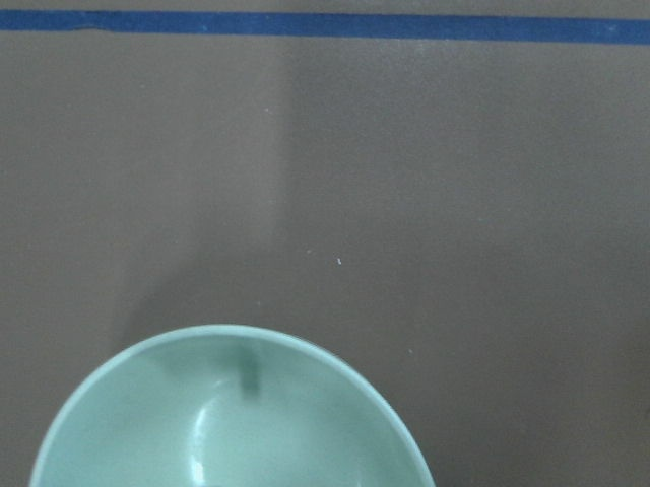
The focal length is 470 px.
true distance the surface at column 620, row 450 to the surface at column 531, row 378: 4 cm
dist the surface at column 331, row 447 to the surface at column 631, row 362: 12 cm
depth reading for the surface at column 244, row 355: 18 cm
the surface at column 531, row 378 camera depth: 19 cm
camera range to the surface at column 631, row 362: 18 cm
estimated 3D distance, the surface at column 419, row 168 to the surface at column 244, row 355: 10 cm
